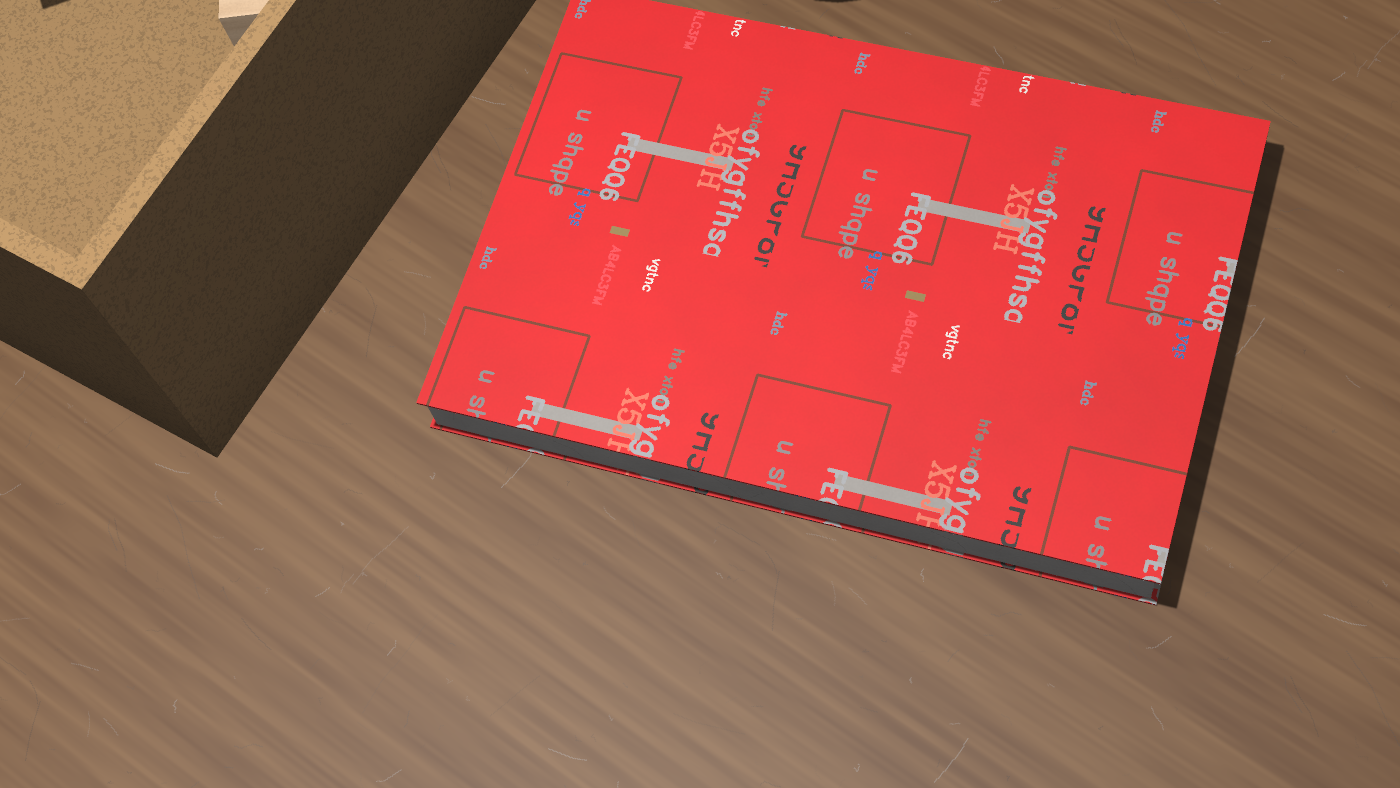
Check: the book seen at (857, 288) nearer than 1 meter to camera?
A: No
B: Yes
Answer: B: Yes
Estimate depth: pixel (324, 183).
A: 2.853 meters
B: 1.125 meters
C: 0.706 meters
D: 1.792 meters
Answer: C: 0.706 meters
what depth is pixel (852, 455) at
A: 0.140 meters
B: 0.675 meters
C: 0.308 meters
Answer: B: 0.675 meters
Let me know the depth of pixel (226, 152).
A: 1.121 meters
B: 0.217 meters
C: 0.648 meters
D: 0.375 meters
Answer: C: 0.648 meters
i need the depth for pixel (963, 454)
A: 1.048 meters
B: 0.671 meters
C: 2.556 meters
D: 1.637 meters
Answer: B: 0.671 meters
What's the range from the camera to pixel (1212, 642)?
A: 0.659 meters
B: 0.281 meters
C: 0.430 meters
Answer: A: 0.659 meters
